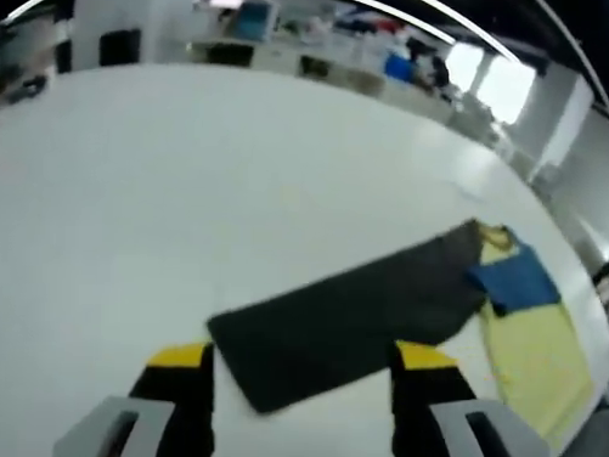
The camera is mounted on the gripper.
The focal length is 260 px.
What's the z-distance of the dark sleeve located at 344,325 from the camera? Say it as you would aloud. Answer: Two hundred fifteen millimetres
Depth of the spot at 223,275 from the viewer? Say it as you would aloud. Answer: Two hundred twenty-two millimetres
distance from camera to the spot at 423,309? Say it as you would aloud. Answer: Two hundred forty-seven millimetres
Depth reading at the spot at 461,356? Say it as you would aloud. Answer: Two hundred fifteen millimetres
